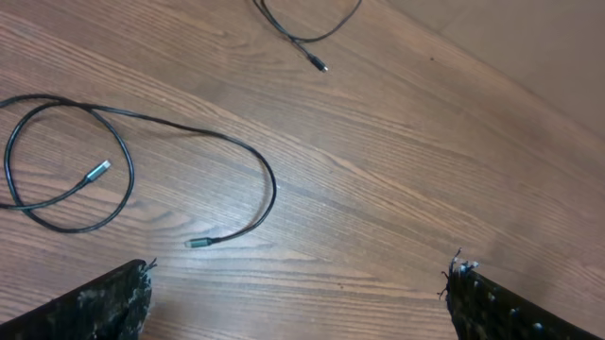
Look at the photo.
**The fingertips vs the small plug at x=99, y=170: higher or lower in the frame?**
lower

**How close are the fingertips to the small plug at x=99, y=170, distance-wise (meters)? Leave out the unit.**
0.363

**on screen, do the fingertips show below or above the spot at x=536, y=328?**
above

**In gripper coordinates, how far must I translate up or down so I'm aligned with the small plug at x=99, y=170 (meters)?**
0.088 down

